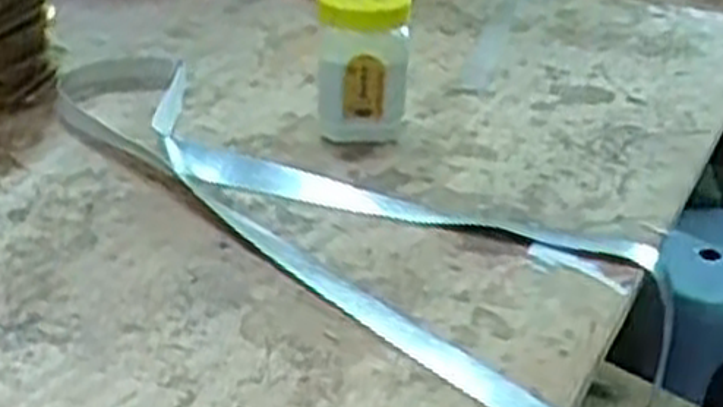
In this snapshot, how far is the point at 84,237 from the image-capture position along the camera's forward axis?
707mm

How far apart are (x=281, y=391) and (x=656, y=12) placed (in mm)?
752

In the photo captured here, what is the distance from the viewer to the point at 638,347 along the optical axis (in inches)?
38.54

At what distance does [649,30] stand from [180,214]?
593 millimetres

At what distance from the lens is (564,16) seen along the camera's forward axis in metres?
1.16

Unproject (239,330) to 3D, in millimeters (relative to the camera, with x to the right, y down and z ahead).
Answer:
(-69, 71, 616)

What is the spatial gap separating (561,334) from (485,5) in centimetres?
59.5

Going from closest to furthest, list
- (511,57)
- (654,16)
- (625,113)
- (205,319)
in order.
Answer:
1. (205,319)
2. (625,113)
3. (511,57)
4. (654,16)

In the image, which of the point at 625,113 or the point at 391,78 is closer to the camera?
the point at 391,78

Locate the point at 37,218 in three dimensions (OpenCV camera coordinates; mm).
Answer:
(-214, 10, 724)

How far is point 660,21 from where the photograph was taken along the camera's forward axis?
3.730 ft

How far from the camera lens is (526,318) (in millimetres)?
639

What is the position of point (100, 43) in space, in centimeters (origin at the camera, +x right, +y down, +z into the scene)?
(-23.9, -14.6, 100.9)

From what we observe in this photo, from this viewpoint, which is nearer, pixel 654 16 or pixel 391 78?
pixel 391 78

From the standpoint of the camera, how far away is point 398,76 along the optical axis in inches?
33.04

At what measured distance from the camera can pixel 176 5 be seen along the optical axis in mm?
1108

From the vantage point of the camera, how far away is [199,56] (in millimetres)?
998

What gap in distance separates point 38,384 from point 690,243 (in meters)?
1.15

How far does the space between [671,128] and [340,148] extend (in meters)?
0.28

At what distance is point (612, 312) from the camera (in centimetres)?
65.5

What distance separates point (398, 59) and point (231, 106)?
0.540ft

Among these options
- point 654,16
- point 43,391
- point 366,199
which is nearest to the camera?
point 43,391

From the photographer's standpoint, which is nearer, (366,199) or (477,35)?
(366,199)
